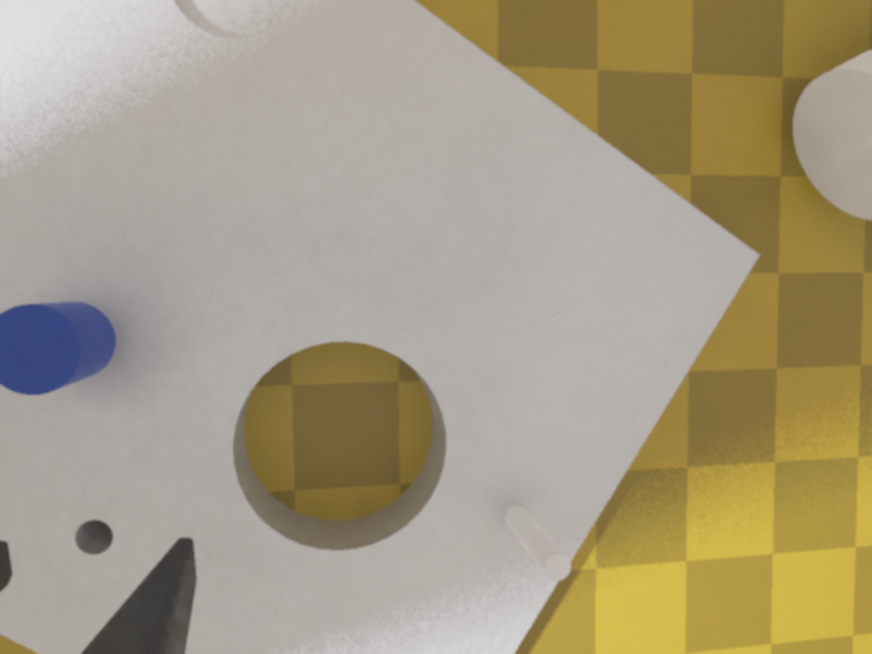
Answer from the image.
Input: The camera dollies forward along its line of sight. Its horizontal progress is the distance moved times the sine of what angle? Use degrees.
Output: 10
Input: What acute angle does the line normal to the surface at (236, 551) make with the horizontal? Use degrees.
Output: 90
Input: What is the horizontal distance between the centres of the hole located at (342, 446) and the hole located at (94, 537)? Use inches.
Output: 2.4
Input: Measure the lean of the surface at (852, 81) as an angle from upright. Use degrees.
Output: 0
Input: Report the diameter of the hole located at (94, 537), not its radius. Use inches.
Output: 0.3
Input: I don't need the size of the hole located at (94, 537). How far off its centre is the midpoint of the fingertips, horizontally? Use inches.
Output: 1.1
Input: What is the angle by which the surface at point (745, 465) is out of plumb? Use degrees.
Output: 90
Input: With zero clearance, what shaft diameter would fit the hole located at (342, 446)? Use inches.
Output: 2.1
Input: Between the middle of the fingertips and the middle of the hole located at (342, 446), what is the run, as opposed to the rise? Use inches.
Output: 1.5
